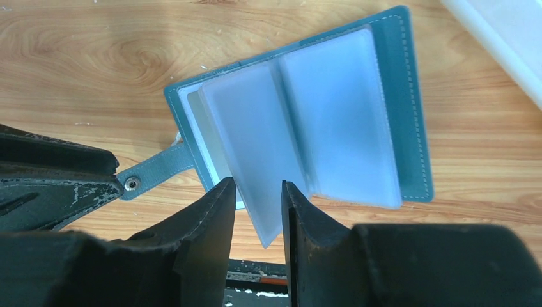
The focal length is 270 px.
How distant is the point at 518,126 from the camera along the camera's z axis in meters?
0.169

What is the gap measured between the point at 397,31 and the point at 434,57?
45 millimetres

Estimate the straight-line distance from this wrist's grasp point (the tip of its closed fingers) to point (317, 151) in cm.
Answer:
4.2

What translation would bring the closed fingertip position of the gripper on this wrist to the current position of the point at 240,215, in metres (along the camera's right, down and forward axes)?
(-0.017, 0.034, 0.073)

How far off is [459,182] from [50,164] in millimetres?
244

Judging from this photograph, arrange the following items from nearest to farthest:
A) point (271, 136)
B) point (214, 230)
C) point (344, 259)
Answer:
1. point (344, 259)
2. point (214, 230)
3. point (271, 136)

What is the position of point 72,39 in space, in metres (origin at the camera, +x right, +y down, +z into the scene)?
(-0.136, -0.078, 0.189)

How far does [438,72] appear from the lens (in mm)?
164

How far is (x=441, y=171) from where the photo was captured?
0.186 metres

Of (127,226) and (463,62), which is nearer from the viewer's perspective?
(463,62)

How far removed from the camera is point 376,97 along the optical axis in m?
0.134

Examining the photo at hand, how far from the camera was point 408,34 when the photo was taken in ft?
0.437

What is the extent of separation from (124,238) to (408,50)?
0.265 meters

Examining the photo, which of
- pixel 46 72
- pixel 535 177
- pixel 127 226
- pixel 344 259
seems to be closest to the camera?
pixel 344 259

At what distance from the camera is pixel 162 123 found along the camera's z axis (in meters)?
0.202

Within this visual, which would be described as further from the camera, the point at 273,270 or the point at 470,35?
the point at 273,270

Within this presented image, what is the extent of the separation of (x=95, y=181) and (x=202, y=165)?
0.078 meters

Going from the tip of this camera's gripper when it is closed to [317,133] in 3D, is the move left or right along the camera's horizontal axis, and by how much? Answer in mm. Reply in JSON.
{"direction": "right", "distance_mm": 34}

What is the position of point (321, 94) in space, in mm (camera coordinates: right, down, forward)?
(29, -31, 148)

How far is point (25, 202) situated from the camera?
11.9 centimetres

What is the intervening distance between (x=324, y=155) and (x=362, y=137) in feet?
0.083

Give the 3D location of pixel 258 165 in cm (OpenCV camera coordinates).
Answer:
(-0.5, 0.7, 15.1)

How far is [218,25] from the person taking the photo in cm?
17.3

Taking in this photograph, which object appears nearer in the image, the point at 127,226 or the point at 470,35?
the point at 470,35

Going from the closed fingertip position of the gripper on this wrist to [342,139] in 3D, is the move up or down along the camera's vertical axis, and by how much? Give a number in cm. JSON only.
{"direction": "up", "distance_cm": 2.5}

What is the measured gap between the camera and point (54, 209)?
0.421ft

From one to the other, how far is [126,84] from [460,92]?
0.222 meters
